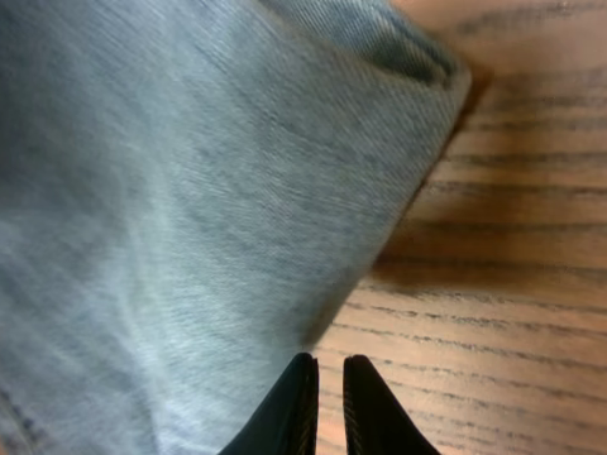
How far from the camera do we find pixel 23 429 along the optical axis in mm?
205

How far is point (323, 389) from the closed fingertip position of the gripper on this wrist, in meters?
0.040

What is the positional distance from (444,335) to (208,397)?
0.293 feet

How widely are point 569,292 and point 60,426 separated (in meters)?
0.217

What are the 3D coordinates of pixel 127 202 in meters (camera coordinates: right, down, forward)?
(-0.058, -0.008, 0.139)

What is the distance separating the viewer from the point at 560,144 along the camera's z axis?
0.087 m

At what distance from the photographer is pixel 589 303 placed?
94 millimetres

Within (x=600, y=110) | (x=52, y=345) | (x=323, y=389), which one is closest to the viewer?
(x=600, y=110)

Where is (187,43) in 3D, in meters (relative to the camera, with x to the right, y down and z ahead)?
(-0.031, -0.049, 0.111)

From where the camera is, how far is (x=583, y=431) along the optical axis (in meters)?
0.103

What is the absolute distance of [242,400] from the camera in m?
0.145

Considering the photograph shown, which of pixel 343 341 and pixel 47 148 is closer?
pixel 343 341

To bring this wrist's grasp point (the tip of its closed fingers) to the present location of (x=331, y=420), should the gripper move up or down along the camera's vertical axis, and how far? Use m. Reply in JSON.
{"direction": "down", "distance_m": 0.028}

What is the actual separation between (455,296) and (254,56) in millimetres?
81

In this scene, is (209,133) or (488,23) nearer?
(488,23)

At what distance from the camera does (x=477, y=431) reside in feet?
0.376

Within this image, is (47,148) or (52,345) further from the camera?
(52,345)

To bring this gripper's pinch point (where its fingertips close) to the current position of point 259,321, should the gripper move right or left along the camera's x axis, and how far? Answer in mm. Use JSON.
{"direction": "left", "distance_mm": 19}

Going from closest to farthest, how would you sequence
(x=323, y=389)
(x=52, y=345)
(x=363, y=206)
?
(x=363, y=206) → (x=323, y=389) → (x=52, y=345)

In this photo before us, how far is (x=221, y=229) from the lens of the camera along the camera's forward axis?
0.123m

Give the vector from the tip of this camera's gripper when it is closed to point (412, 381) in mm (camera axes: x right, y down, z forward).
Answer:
(26, 10, 23)

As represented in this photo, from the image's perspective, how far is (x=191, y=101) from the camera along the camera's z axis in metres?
0.116

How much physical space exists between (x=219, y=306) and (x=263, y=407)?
2.72 inches

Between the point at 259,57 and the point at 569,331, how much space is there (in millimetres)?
103

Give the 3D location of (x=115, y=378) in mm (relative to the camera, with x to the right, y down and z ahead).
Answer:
(-77, 62, 173)

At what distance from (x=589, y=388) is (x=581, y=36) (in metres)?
0.084

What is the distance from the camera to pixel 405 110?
0.095 metres
